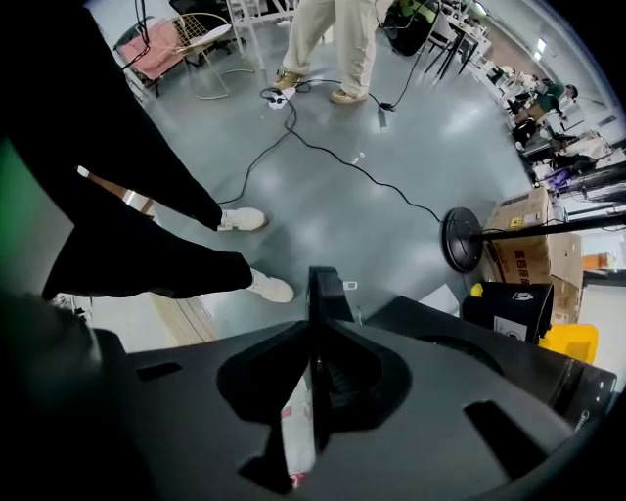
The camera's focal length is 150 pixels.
- depth of pixel (330,213)
- Around 718 mm
- Report the point-to-point distance between pixel (232,213) and pixel (408,287).
- Around 957 mm
- I want to know how far pixel (210,133) is from pixel (318,212).
- Around 943 mm
- What's the depth to pixel (401,214)?
- Around 721 mm
- Does pixel (232,213) fall at a range of less than 300 mm from the camera?
- No
- Measure how far pixel (401,214) and pixel (328,224) are from each other.
- Around 408 mm
- I want to know how far pixel (210,133) is from the camera.
- Around 726 mm
- Work out how far pixel (408,287) is from the camera's viewpoint.
- Around 708 mm
